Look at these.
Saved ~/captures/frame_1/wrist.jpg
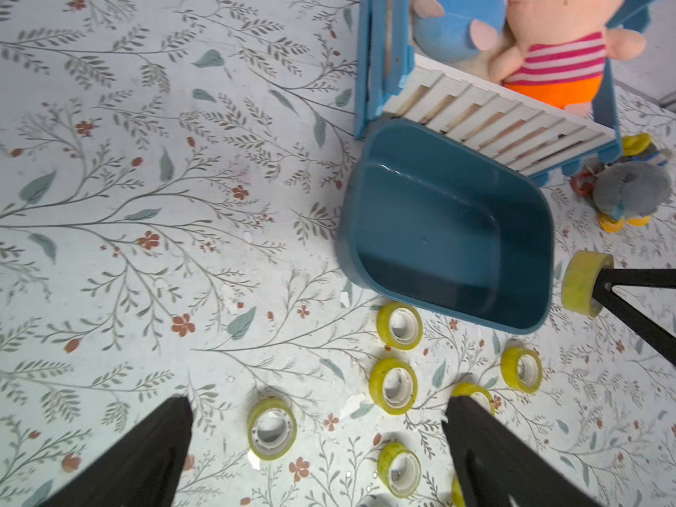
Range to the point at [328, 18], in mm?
approx. 344 mm
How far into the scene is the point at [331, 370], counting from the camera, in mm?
approx. 288 mm
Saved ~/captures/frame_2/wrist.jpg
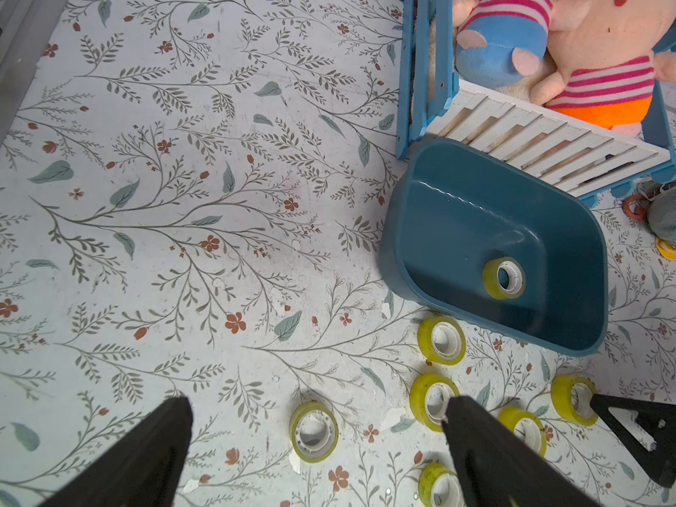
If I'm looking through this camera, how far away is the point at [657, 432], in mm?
approx. 292 mm
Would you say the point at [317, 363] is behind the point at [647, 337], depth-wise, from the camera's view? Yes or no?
no
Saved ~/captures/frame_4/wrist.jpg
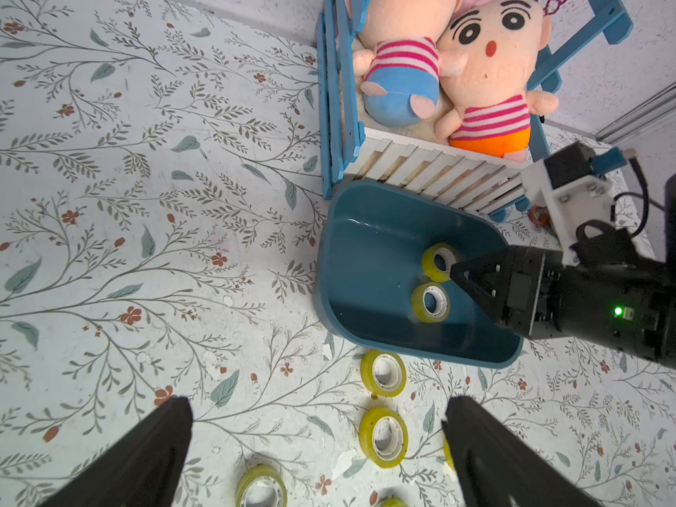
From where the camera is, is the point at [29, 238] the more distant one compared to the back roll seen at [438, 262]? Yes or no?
no
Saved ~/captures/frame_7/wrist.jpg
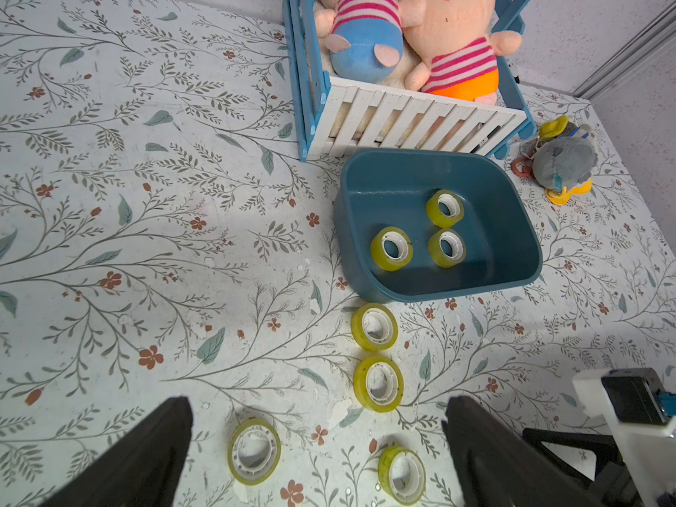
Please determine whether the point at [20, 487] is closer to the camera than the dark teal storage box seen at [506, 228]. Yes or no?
yes
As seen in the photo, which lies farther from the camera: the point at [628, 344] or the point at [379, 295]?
the point at [628, 344]
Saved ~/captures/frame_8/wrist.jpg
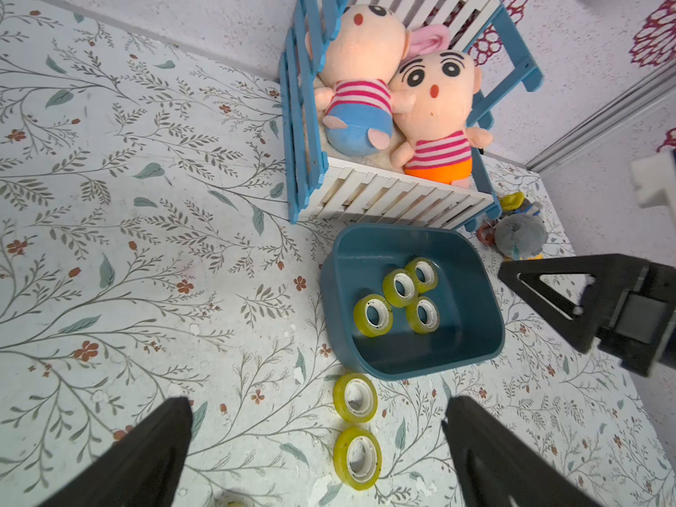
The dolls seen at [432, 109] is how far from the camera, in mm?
approx. 377 mm
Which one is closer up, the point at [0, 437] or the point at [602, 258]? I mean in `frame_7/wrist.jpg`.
the point at [0, 437]
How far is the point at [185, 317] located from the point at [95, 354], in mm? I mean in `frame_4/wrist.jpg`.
approx. 72 mm
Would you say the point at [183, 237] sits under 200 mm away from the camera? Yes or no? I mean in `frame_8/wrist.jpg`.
no
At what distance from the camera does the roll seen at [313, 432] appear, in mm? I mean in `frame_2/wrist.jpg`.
approx. 263 mm
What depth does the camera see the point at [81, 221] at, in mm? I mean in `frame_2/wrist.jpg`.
approx. 246 mm
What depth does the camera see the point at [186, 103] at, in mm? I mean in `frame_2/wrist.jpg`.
approx. 293 mm
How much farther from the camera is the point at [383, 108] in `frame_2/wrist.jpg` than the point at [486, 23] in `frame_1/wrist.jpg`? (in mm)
80 mm
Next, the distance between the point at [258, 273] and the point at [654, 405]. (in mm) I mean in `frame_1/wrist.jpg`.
approx. 647 mm
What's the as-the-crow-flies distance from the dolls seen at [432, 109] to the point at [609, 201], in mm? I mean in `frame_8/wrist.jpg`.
approx. 657 mm
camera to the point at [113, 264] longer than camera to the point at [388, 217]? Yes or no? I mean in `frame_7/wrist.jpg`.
no
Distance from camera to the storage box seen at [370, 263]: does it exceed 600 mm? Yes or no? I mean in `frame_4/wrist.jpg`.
no
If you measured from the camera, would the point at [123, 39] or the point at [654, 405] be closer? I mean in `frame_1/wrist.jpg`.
the point at [123, 39]
